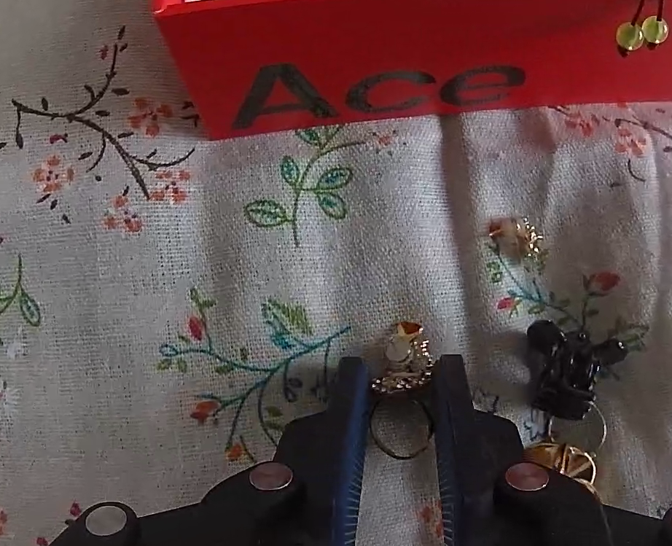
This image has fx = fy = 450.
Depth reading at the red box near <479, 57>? I'd say 105 mm.
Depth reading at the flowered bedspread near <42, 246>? I'd say 119 mm.
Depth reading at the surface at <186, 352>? I'd say 122 mm.
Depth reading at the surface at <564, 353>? I'd say 119 mm.
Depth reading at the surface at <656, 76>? I'd say 119 mm.
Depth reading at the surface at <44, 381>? I'd say 116 mm.
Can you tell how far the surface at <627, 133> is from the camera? Maybe 133 mm.
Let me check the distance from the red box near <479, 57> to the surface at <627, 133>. Roughly 60 mm.
